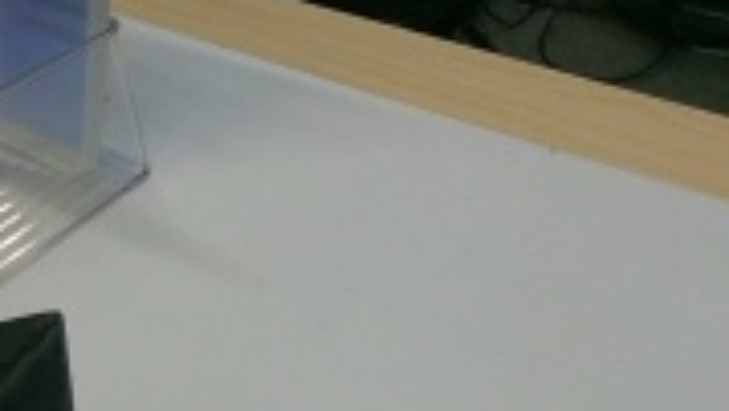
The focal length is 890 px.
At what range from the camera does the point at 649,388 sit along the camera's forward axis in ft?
0.952

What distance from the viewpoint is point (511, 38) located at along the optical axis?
71.07 inches

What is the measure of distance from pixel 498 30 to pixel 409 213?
5.009 ft

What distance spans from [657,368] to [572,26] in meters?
1.620

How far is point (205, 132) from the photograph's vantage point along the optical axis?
431 mm

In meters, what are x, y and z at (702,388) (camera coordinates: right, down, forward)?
(0.113, 0.061, 0.289)

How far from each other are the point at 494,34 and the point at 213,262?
1.550 metres

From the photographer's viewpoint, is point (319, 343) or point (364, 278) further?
point (364, 278)

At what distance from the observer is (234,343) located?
1.050ft

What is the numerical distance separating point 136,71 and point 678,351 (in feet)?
1.036

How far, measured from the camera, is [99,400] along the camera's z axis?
30.2cm

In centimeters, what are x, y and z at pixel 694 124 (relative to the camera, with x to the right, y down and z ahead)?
(16.8, -4.1, 45.1)

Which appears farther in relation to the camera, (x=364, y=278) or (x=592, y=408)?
(x=364, y=278)

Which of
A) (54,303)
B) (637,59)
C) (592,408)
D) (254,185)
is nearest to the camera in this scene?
(592,408)

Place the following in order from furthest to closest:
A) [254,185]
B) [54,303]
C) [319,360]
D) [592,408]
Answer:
[254,185]
[54,303]
[319,360]
[592,408]

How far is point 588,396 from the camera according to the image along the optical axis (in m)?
0.290

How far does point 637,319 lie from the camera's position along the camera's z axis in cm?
31.6

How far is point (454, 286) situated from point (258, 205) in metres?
0.097

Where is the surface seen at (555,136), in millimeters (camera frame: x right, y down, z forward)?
(97, -34, 449)

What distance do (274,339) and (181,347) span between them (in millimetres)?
34

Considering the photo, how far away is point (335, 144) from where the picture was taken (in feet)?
1.368

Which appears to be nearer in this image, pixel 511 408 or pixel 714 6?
pixel 511 408

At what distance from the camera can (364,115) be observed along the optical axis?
0.434 m
